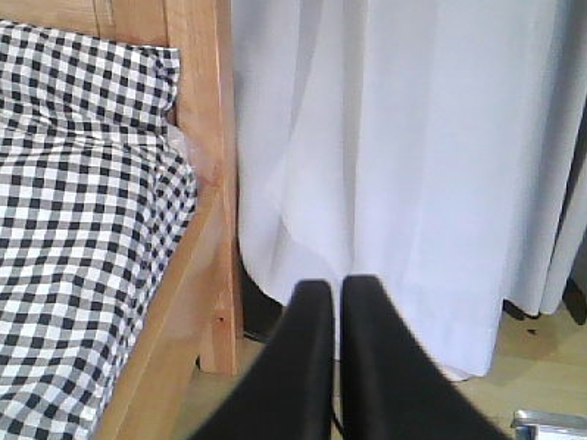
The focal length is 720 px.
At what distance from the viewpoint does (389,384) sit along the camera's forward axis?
8.6 centimetres

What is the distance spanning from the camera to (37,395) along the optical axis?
1.970 feet

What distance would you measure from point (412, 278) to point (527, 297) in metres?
0.312

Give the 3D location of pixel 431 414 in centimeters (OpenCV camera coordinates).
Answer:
(1.5, 2.1, 8.0)

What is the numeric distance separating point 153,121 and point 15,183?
19.8 cm

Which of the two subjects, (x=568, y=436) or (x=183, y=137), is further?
(x=568, y=436)

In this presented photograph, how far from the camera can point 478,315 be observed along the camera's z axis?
44.42 inches

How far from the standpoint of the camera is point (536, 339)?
1333 mm

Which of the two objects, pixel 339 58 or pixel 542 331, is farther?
pixel 542 331

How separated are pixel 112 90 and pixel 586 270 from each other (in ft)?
2.925

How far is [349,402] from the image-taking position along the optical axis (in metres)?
0.099

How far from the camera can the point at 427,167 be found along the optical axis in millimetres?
1013

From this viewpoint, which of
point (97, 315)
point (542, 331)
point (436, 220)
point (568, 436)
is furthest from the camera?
point (542, 331)

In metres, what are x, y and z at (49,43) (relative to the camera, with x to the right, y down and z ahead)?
(-0.289, -0.210, 0.866)

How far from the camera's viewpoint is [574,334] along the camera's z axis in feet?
4.390

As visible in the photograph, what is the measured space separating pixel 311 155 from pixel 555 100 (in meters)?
0.373

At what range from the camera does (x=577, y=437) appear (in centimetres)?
113.6

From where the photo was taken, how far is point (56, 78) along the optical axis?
861 millimetres

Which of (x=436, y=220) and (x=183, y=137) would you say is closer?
(x=183, y=137)

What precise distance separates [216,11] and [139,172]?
0.708 ft

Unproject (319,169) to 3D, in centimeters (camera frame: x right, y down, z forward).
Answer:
(3.8, -7.1, 102.8)

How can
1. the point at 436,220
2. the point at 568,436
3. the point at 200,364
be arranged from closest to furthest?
1. the point at 436,220
2. the point at 568,436
3. the point at 200,364

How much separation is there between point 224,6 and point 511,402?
802 millimetres
